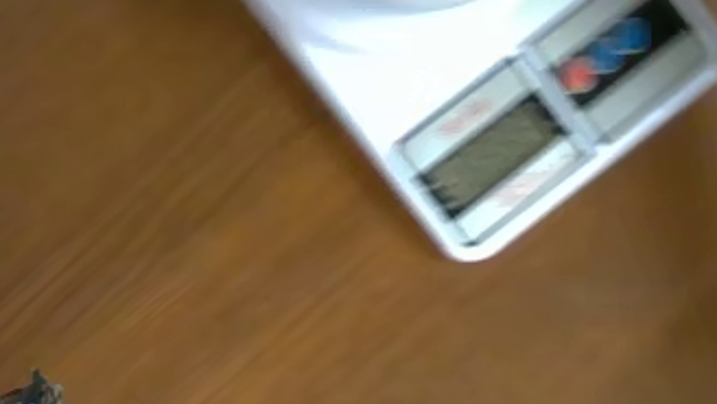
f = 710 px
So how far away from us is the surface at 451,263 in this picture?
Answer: Roughly 316 millimeters
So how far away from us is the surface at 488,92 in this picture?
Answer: Roughly 301 millimeters
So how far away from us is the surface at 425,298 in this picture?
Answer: Roughly 315 millimeters
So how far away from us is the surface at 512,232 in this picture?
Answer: Roughly 301 millimeters
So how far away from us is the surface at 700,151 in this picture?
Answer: Roughly 311 millimeters
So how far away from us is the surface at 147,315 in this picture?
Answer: Roughly 326 millimeters
